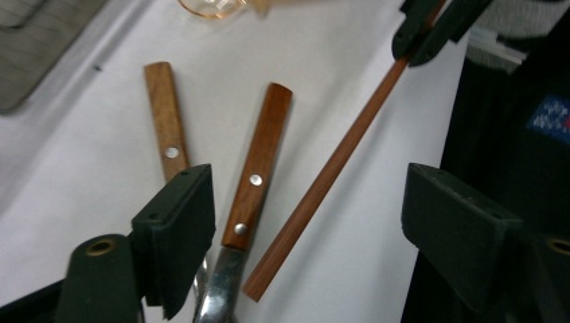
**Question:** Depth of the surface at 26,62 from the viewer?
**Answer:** The surface at 26,62 sits about 15.7 cm away.

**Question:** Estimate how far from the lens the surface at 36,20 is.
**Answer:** 15.3 cm, roughly.

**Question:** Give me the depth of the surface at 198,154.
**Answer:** 16.9 cm, roughly.

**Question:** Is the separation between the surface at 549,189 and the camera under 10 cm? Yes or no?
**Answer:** no

